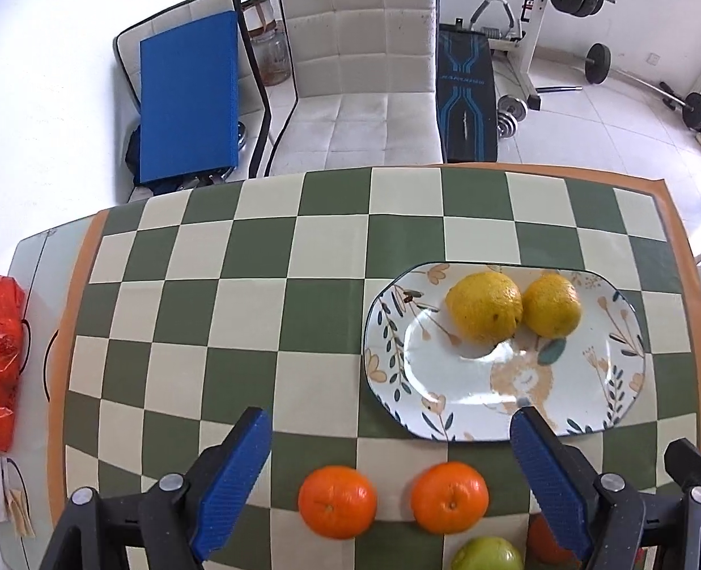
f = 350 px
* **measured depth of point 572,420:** 24.2 centimetres
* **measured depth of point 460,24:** 143.6 centimetres
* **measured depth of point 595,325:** 27.9 centimetres
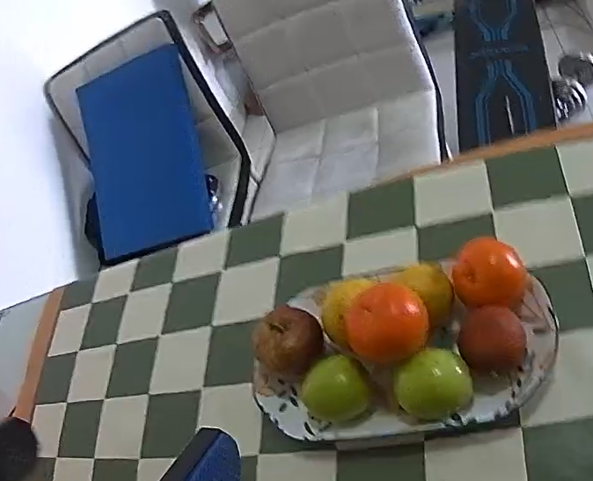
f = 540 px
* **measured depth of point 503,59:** 151.1 centimetres
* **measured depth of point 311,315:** 47.3 centimetres
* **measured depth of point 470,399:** 37.9 centimetres
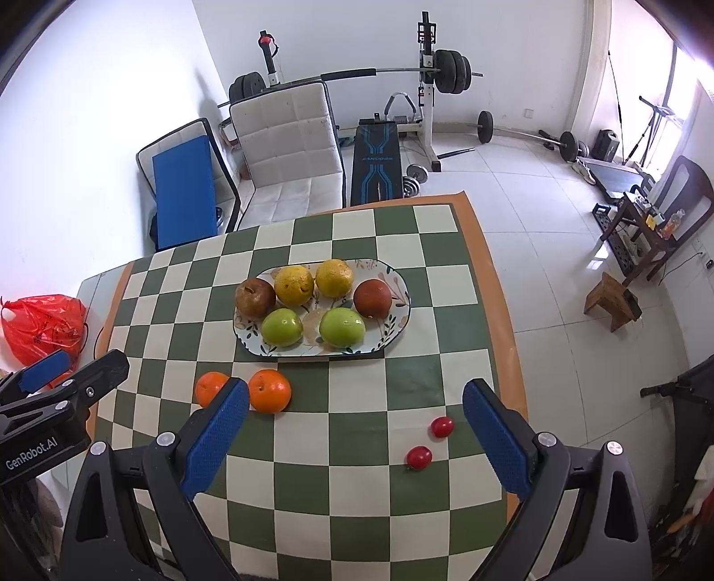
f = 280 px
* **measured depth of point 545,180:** 154.6 centimetres
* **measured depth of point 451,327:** 38.9 centimetres
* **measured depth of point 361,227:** 50.0 centimetres
